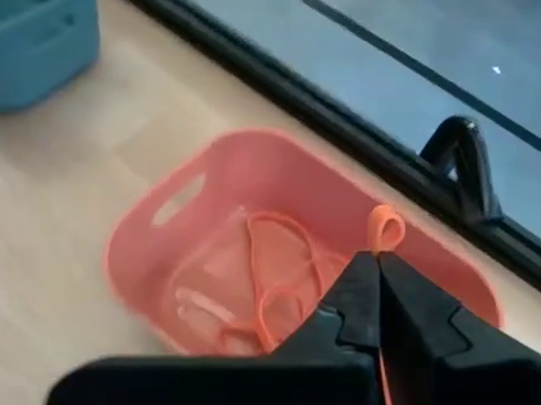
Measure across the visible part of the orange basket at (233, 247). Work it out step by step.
Actual size ≈ 11.7 cm
Edges: (155, 329), (320, 158)
Size in the image = sqrt((320 - 155)^2 + (329 - 158)^2) = 238 px
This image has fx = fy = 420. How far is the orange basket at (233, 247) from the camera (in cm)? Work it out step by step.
Distance from the camera = focal length * actual size / size in the image = 420 * 11.7 / 238 = 20.6 cm
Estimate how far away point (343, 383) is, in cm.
3.5
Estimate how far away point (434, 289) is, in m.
0.081
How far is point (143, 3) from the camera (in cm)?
30.9
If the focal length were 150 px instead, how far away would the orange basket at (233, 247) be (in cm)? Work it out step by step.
Distance from the camera = focal length * actual size / size in the image = 150 * 11.7 / 238 = 7.4 cm
